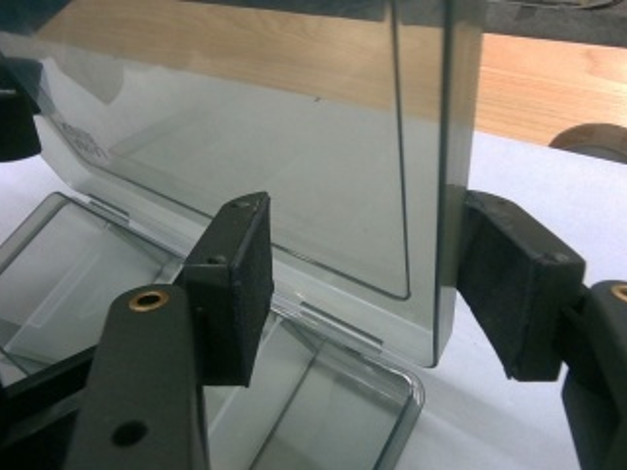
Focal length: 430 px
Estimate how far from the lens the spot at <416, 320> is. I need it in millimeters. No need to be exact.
105 mm

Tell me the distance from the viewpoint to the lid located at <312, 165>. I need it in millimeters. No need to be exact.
91 mm

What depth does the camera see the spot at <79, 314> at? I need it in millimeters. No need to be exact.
190 mm

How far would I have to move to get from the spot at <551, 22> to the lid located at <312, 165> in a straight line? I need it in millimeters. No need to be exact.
1440 mm

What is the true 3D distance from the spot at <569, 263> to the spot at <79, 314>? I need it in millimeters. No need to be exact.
191 mm

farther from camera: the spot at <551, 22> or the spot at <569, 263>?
the spot at <551, 22>

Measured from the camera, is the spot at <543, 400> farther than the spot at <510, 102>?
no

